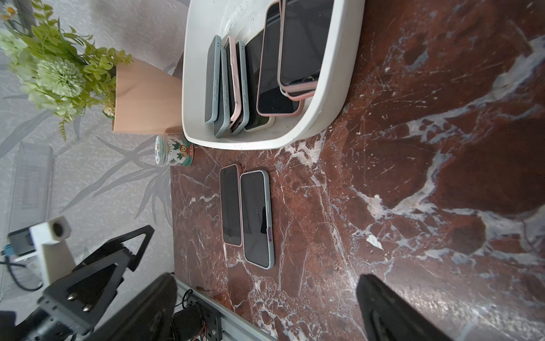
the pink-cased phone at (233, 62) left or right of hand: left
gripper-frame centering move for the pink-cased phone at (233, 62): 2.4 in left, 3.9 in up
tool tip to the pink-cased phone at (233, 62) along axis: 12.6 in
